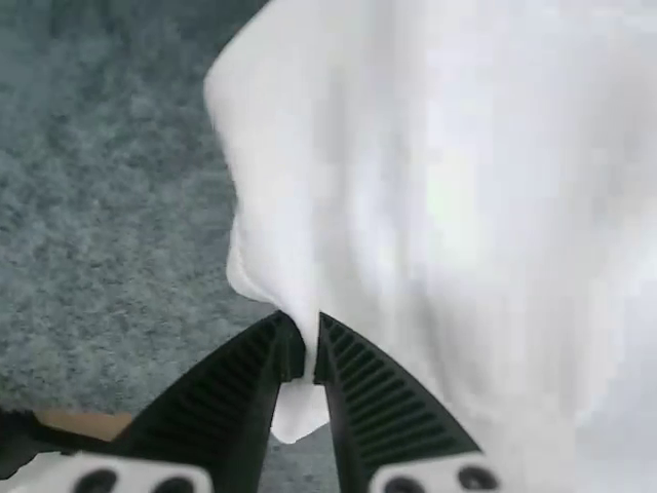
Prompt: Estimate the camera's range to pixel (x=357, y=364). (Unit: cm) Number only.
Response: 10.8

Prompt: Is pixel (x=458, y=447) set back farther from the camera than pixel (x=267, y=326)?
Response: nope

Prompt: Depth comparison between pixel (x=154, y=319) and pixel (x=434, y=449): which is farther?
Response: pixel (x=154, y=319)

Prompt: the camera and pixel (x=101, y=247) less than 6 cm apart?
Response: nope

